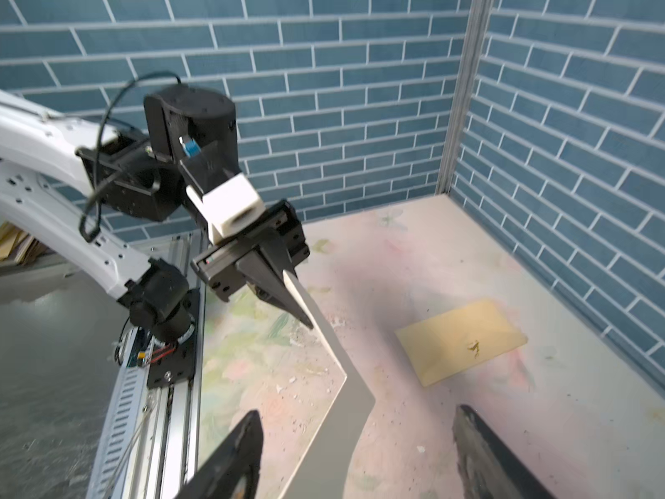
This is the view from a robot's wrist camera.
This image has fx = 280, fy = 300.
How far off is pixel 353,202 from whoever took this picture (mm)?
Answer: 878 millimeters
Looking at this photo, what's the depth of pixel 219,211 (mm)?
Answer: 191 millimeters
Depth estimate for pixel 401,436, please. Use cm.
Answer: 40.0 centimeters
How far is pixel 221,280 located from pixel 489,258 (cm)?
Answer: 62.6 centimeters
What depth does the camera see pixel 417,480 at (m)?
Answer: 0.360 meters
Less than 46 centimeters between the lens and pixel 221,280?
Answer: yes
